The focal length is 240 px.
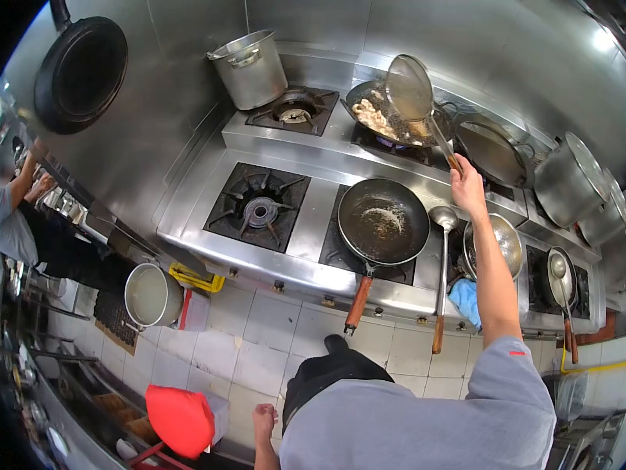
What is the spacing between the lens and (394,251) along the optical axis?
708 millimetres

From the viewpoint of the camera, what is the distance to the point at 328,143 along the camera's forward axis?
796 mm

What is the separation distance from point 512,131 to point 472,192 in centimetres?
69.5

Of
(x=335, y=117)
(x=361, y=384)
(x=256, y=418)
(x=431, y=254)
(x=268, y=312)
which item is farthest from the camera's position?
(x=268, y=312)

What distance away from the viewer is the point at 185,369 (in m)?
1.178

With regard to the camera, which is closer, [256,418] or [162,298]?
[256,418]

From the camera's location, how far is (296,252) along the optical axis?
72.8 centimetres

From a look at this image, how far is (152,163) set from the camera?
68.7cm

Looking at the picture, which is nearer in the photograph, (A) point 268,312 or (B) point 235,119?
(B) point 235,119

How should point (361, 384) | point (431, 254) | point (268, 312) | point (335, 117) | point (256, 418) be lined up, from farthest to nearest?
point (268, 312)
point (335, 117)
point (431, 254)
point (256, 418)
point (361, 384)

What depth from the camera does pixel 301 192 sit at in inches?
32.05

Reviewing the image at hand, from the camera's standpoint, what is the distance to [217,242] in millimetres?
742

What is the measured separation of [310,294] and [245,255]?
0.742m

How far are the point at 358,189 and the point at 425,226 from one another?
0.242m

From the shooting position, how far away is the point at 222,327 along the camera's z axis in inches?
52.23

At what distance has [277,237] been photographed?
73.5cm

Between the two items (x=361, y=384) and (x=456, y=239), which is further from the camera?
(x=456, y=239)

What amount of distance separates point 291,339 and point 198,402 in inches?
26.38

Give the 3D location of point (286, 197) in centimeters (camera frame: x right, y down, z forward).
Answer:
(-9.1, -12.7, 81.9)

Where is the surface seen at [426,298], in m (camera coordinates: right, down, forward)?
(0.354, 0.202, 0.679)

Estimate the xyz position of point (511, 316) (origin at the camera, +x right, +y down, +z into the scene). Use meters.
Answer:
(0.343, 0.143, 0.294)

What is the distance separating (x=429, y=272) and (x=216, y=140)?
95.7 centimetres

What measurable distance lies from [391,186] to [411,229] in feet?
0.530
